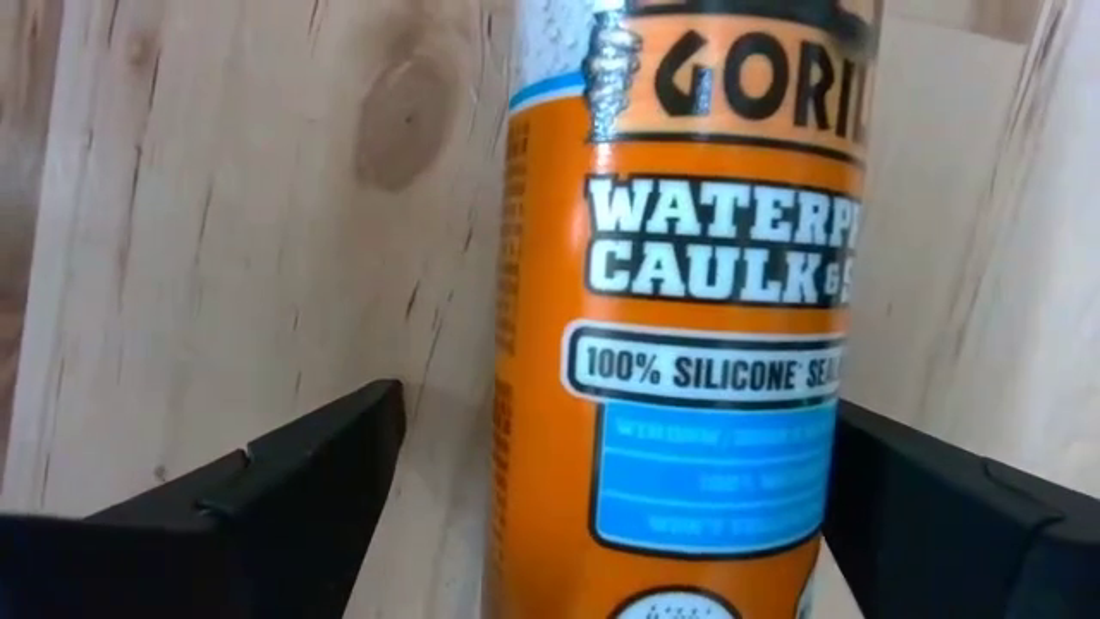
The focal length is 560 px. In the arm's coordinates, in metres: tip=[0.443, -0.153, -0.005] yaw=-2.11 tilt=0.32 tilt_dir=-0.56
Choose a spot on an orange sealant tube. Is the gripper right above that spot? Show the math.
Orange sealant tube: pixel (690, 122)
Spot straight below the gripper: (606, 411)
Error right in the picture ≈ 0.005 m
Error up in the picture ≈ 0.043 m
Picture right, in the arm's axes = (cos(yaw), sin(yaw)) = (cos(-2.11), sin(-2.11)) = (-0.513, -0.858)
Picture up, in the arm's axes = (-sin(yaw), cos(yaw)) = (0.858, -0.513)
Move = error right × picture right + error up × picture up = 0.005 × (-0.513, -0.858) + 0.043 × (0.858, -0.513) = (0.034, -0.026) m
Target = tip + move = (0.443, -0.153) + (0.034, -0.026) = (0.477, -0.179) m
Length of the move = √(0.034² + (-0.026)²) = 0.043 m
Lined up (within 0.02 m)? 0.043 ≥ 0.02, so no
